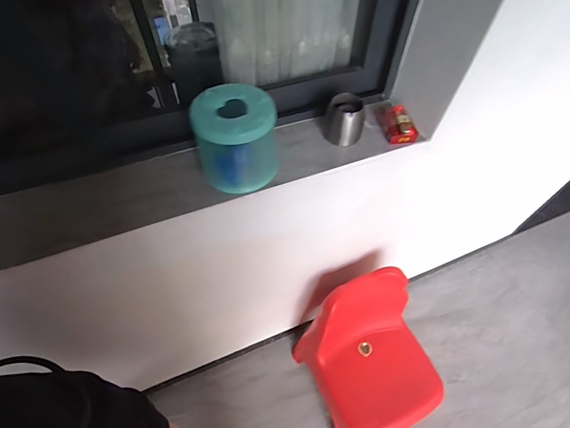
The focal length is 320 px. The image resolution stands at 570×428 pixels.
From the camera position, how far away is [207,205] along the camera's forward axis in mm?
554

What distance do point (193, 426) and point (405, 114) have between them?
128.0 centimetres

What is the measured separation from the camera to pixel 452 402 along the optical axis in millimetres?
1192

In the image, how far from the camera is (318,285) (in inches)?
42.52

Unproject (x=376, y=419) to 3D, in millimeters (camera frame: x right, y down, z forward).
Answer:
(263, 590, 919)

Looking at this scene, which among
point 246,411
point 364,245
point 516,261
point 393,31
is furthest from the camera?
point 516,261

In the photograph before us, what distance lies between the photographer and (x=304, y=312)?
3.941ft

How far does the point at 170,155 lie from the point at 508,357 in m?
1.49

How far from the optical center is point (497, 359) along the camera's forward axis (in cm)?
129.0

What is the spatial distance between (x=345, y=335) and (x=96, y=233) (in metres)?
0.78

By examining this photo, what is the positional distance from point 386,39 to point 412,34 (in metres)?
0.05

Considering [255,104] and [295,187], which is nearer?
[255,104]

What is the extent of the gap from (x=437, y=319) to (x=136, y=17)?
231.4 centimetres

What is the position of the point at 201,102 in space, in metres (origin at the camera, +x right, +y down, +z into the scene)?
(-0.130, -0.172, 0.496)

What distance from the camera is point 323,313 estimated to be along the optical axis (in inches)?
34.53

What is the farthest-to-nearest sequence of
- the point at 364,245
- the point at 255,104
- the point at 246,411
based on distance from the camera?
1. the point at 246,411
2. the point at 364,245
3. the point at 255,104

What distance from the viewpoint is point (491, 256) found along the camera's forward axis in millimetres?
1620

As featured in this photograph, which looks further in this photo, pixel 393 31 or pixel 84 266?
pixel 393 31

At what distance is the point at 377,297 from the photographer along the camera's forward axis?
0.91m

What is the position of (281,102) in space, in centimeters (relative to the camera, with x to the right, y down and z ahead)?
(-0.7, -22.8, 65.2)

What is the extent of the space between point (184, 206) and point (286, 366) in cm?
96.3

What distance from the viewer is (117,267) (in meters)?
0.58

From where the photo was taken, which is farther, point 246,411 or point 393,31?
point 246,411
